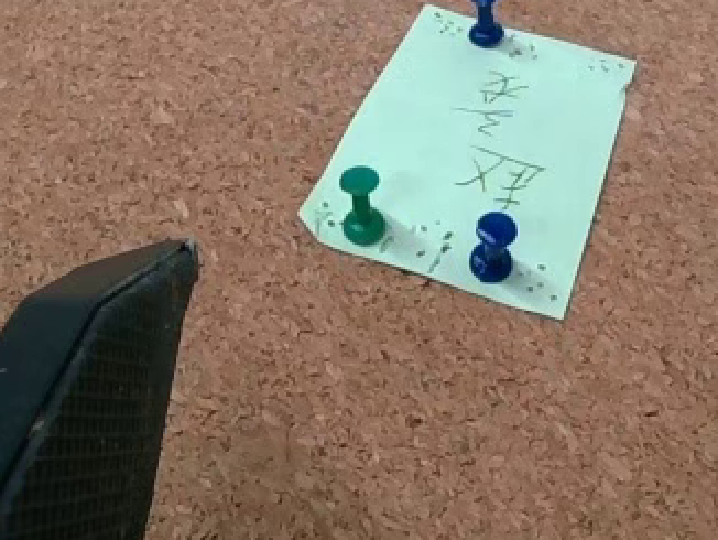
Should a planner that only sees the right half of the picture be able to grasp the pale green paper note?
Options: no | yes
yes

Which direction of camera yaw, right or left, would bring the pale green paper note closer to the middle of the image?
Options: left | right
right

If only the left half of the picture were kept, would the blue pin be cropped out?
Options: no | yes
yes

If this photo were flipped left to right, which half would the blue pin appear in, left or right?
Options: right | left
left

